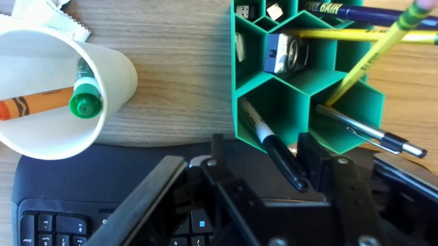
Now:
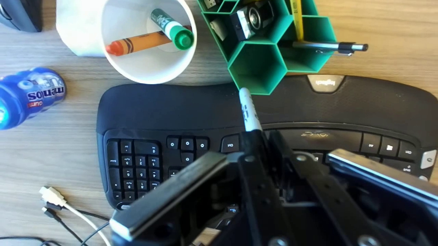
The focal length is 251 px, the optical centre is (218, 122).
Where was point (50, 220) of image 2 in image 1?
out of view
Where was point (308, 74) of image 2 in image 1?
hidden
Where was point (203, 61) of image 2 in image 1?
[149, 118]
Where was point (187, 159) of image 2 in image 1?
hidden
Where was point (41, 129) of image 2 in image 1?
out of view
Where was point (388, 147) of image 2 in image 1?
hidden
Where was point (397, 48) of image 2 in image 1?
hidden
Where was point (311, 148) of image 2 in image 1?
hidden
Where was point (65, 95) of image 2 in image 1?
out of view
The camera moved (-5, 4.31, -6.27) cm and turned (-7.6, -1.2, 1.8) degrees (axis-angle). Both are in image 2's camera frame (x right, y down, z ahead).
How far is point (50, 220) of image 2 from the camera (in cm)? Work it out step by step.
Same point in image 1: out of view, so can't triangulate
Estimated depth ~ 46.4 cm
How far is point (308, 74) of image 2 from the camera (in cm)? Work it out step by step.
Same point in image 1: hidden, so can't triangulate
Estimated depth ~ 32.1 cm
